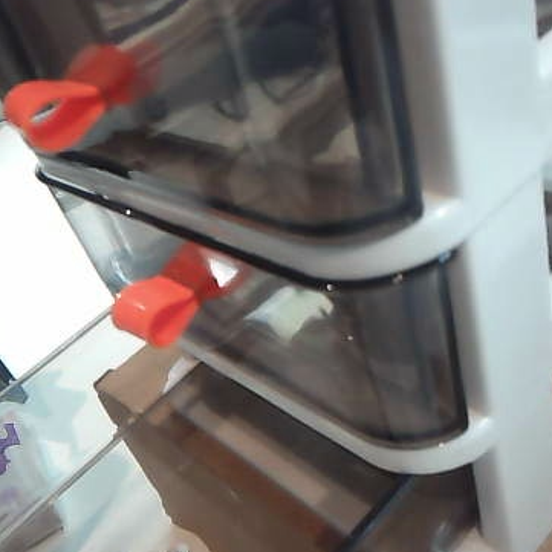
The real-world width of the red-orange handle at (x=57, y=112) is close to 1.8 centimetres.
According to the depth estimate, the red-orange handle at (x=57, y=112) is 12.7 centimetres from the camera.
